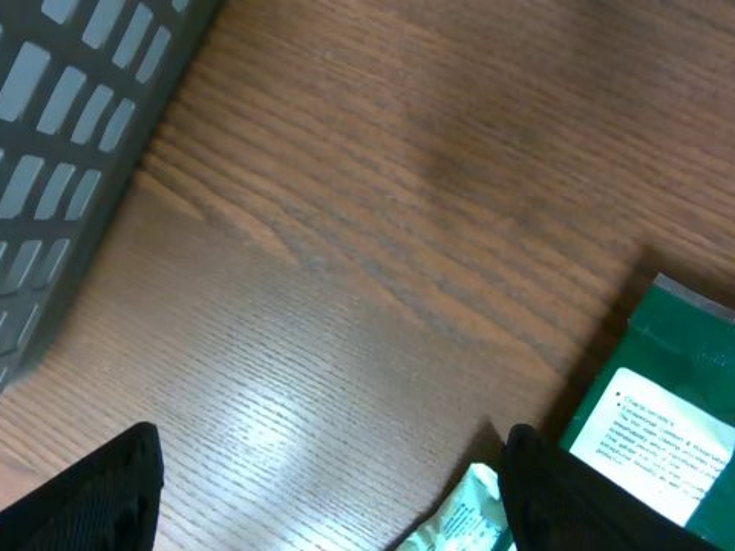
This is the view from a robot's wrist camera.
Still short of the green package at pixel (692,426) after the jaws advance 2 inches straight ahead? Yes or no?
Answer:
yes
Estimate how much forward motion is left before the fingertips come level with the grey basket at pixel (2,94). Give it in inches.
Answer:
3.7 inches
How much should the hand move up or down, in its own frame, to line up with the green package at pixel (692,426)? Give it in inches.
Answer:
down: 3.0 inches
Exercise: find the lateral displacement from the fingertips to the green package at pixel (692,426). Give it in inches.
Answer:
right: 6.1 inches
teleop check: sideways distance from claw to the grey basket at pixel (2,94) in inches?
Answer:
left: 4.0 inches
